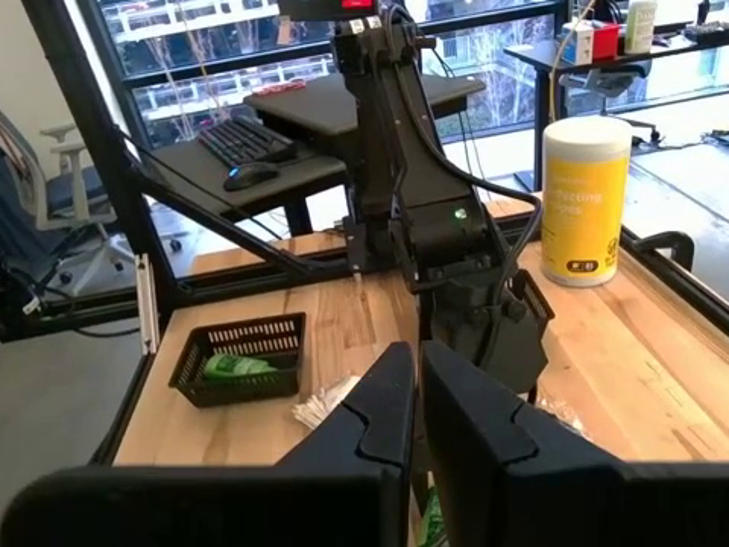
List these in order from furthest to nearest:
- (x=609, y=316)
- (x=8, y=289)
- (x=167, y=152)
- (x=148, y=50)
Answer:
1. (x=148, y=50)
2. (x=167, y=152)
3. (x=8, y=289)
4. (x=609, y=316)

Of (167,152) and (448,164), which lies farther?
(167,152)

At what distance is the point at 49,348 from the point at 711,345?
265.1 centimetres

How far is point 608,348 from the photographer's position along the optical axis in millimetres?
580

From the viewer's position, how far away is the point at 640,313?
0.623m

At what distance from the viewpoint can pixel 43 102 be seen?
10.139 ft

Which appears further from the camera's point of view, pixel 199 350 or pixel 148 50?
pixel 148 50

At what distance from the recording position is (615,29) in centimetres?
213.9

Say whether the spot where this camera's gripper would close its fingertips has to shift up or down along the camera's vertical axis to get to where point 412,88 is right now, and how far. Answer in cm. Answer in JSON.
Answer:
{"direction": "up", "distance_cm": 17.9}

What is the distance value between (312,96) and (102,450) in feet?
3.570

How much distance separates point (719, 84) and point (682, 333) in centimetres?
415.2

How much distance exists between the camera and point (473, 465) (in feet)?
0.224

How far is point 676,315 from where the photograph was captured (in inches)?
23.99

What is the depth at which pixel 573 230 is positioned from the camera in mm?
650

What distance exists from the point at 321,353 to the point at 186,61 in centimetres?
340.7

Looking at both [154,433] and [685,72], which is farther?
[685,72]

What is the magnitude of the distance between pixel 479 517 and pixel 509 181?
321.7 cm

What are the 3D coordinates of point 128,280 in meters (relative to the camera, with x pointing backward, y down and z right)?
(-2.718, 0.037, -1.295)

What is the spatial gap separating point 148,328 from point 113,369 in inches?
63.97

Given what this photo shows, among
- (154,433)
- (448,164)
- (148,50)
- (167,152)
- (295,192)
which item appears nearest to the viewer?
(448,164)

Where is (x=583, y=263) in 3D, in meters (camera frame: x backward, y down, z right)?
(-0.667, -0.014, 0.301)

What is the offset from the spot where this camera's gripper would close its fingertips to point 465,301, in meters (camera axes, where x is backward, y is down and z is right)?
(-0.212, 0.000, 0.053)

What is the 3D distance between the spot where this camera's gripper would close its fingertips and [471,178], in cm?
30.1

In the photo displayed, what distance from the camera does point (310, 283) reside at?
817 millimetres

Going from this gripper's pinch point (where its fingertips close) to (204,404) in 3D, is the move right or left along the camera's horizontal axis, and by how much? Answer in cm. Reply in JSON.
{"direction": "left", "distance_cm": 20.8}

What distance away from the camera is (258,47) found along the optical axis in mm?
3421

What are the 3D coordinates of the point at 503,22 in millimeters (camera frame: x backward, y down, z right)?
(-3423, -1769, 978)
